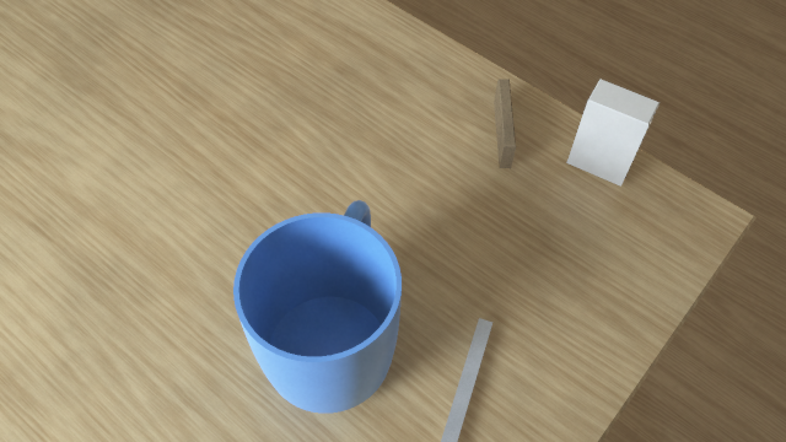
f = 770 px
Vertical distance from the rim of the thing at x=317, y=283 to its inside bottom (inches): 3.2
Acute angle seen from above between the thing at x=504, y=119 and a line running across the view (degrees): 90
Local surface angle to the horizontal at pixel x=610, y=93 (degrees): 0
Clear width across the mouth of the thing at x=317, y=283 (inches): 3.0
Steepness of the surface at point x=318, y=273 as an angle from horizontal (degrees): 86
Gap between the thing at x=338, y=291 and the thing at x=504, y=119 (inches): 4.4
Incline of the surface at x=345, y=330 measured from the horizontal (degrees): 0
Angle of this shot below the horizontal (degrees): 58
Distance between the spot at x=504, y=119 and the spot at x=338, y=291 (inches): 6.3
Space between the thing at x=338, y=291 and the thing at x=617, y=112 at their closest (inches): 5.9
